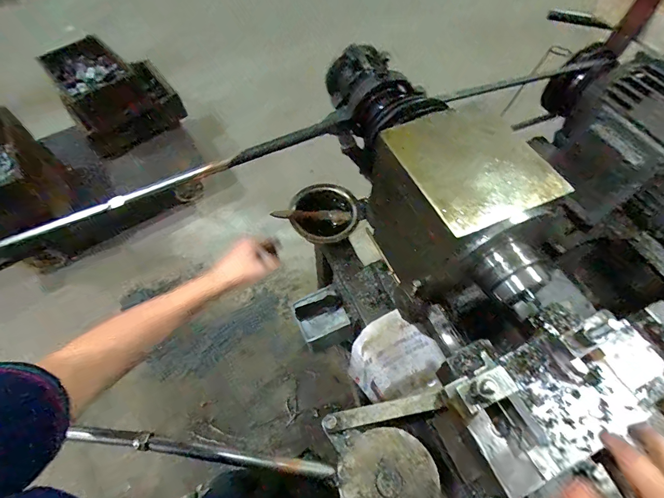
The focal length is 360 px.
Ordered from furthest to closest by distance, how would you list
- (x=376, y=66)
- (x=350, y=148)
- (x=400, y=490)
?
(x=350, y=148) > (x=376, y=66) > (x=400, y=490)

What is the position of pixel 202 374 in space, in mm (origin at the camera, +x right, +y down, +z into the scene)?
(-463, 450, 1298)

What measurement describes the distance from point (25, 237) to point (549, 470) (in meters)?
0.706

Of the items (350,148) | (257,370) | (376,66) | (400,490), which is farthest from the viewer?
(257,370)

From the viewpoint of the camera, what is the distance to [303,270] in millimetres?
1434

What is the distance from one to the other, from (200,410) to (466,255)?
1.154 metres

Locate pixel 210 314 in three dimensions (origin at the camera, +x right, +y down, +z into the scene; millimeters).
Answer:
(-452, 243, 1352)

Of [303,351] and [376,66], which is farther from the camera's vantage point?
[303,351]

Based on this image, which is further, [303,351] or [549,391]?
[303,351]

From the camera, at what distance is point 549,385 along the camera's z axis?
38.6cm

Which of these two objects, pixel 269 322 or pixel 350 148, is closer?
pixel 350 148

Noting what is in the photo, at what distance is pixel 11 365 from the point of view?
306 millimetres

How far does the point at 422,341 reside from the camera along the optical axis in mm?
579

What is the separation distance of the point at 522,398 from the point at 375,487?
177mm

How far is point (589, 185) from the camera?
567 millimetres

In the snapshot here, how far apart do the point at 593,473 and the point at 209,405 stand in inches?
44.84

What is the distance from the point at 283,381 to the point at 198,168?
37.33 inches

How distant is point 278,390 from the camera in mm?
1274

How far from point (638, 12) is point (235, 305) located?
135.9 centimetres

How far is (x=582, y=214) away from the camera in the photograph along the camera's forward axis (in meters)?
0.581

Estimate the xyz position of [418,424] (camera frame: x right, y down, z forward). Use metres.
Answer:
(0.102, 0.206, 0.426)

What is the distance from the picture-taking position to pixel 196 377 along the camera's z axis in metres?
1.294

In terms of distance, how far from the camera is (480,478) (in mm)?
386
